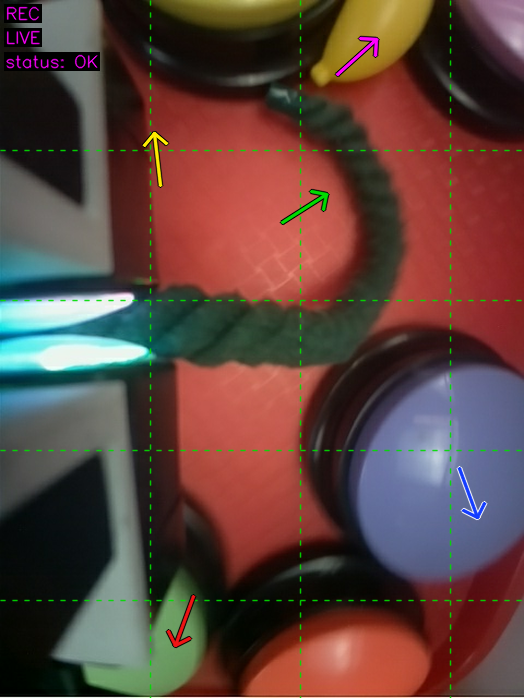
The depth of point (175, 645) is eleven centimetres.
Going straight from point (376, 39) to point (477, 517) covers fifteen centimetres.
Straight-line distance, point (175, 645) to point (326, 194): sixteen centimetres.
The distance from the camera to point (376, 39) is ten centimetres.
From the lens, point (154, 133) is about twelve centimetres away.
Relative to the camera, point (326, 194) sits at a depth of thirteen centimetres.
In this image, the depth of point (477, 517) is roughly eleven centimetres.
